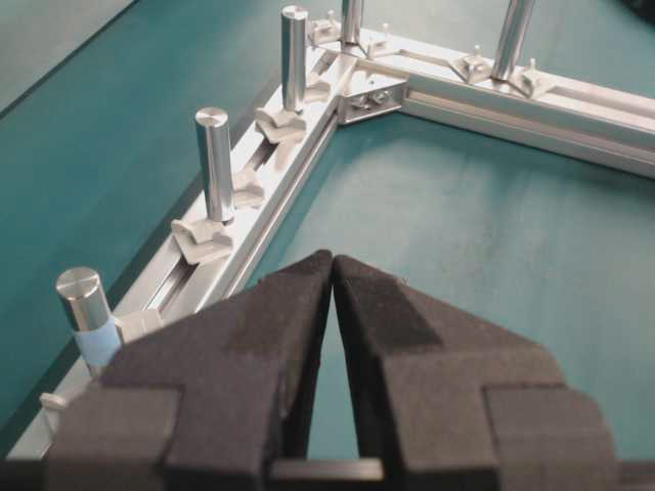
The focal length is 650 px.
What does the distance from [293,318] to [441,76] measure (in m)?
0.28

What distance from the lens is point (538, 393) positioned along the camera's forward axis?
7.4 centimetres

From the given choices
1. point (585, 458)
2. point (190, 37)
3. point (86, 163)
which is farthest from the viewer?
point (190, 37)

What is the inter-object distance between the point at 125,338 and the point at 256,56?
23.7 cm

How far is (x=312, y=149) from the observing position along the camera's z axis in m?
0.33

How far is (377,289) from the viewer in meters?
0.12

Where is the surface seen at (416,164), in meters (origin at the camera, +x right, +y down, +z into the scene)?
(0.053, -0.041, 0.345)

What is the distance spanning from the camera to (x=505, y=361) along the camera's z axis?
0.08 m

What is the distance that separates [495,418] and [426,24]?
414 millimetres

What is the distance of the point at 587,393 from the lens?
258 millimetres

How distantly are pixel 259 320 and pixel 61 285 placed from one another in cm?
10.4

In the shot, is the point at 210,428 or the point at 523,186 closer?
the point at 210,428

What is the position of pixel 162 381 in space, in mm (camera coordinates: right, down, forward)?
(-18, 17, 77)

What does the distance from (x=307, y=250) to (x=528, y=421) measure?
232 millimetres

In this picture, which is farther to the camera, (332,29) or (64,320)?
(332,29)

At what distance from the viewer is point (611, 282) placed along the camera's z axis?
29.8 centimetres

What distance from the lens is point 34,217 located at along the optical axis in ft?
1.00

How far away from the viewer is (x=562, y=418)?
0.07m

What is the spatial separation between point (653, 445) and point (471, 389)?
0.21 m

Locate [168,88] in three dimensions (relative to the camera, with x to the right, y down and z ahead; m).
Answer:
(-0.086, -0.089, 0.378)

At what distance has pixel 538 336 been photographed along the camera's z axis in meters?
0.28

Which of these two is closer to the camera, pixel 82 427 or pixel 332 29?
pixel 82 427

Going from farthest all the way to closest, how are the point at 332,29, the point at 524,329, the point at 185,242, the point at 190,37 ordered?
the point at 190,37, the point at 332,29, the point at 524,329, the point at 185,242
